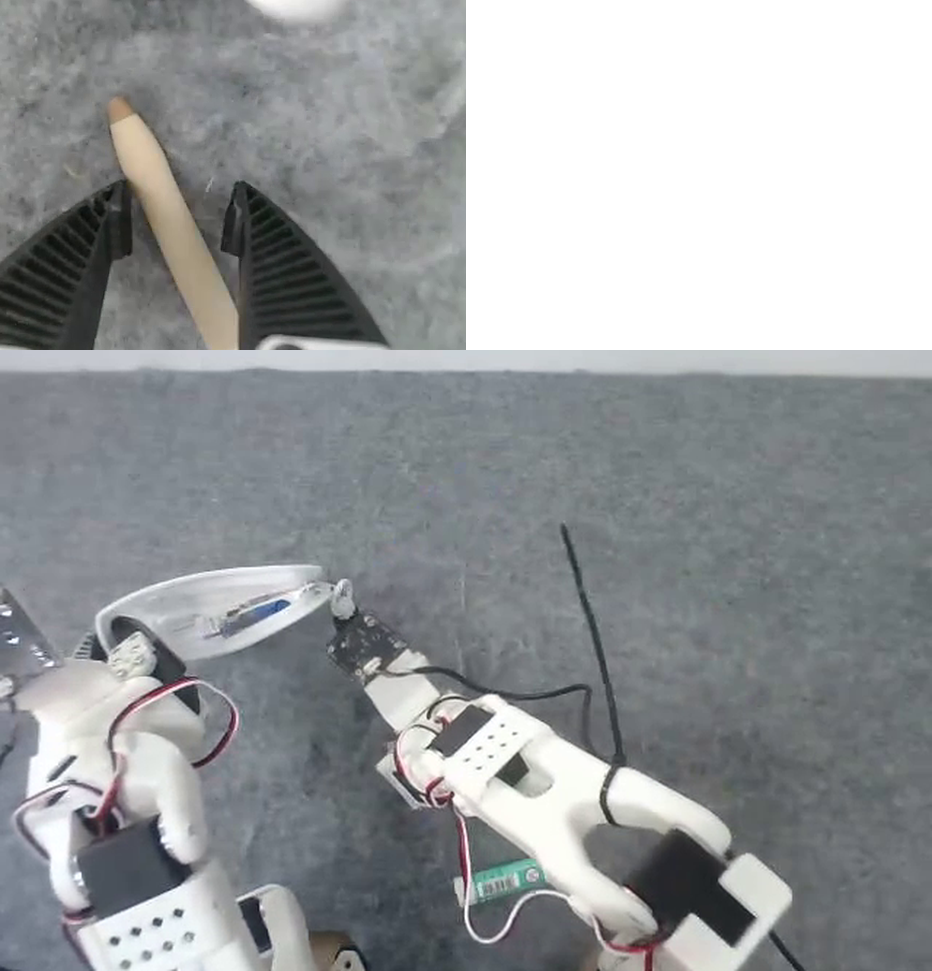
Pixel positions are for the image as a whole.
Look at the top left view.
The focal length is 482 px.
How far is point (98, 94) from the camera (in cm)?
12.4
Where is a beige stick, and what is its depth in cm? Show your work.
Location: (152, 184)
Edges: (159, 244), (197, 227)
Apparent size = sqrt((197 - 159)^2 + (244 - 227)^2) = 42 px
Actual size ≈ 1.1 cm
Depth = focal length * actual size / apparent size = 482 * 1.1 / 42 = 12.6 cm
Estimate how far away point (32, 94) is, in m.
0.125
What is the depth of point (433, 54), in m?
0.122
